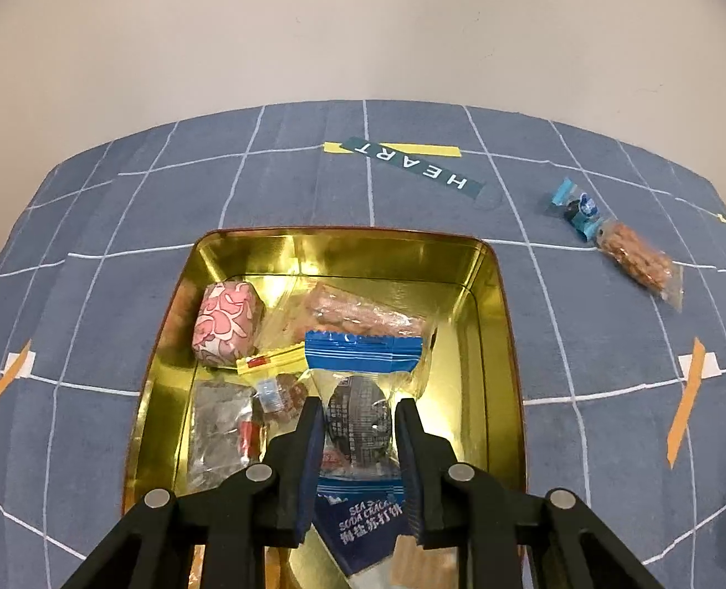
(1) How far off is the surface at (121, 165) from whoever took this picture? In cm, please. Round it. Write numbers in words.
Solution: thirty-three centimetres
(2) What's the distance to the surface at (613, 362) from the camera position? In cm, please. Round it. Write numbers in words.
Solution: nineteen centimetres
(3) What's the z-distance of the surface at (385, 439) from the camera? In cm, please. Round it. Write numbers in words.
Solution: eleven centimetres
(4) depth from camera for the surface at (643, 363)
In cm, please. Round it. Write numbers in words.
Solution: nineteen centimetres
